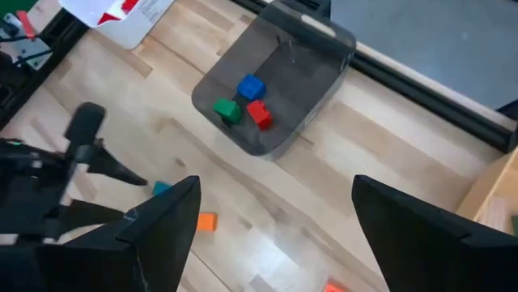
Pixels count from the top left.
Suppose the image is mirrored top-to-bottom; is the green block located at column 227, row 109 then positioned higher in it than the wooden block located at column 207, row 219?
no

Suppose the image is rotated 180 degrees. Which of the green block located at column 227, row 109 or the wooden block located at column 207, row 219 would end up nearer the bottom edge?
the green block

